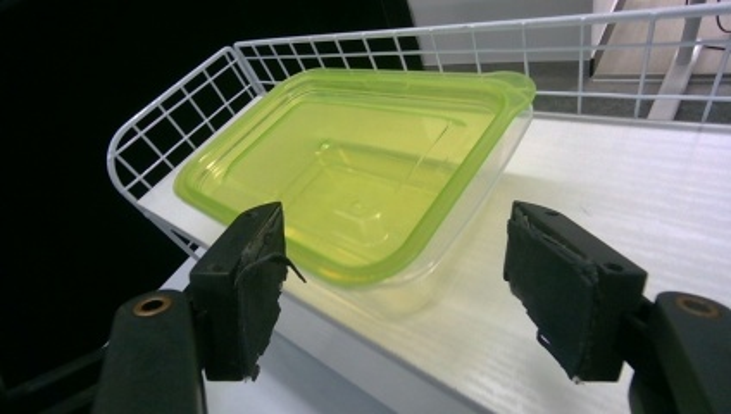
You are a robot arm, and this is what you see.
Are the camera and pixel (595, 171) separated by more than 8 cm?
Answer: yes
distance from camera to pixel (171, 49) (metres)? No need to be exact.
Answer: 1.06 m from the camera.
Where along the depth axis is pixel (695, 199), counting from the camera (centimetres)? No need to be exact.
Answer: Pixel (695, 199) sits about 14 cm away.
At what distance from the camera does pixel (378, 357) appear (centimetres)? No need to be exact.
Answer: Its depth is about 34 cm.
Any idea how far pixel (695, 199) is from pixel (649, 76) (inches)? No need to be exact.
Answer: About 65 in.
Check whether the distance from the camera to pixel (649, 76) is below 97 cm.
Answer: no
